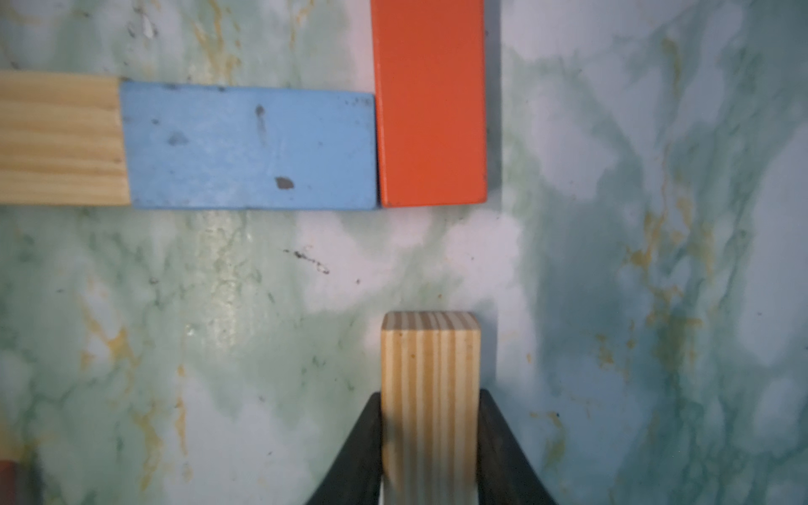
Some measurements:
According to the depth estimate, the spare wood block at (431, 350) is 3.1 inches from the camera.
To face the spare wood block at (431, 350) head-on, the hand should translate 0.1 inches right and 1.1 inches up.
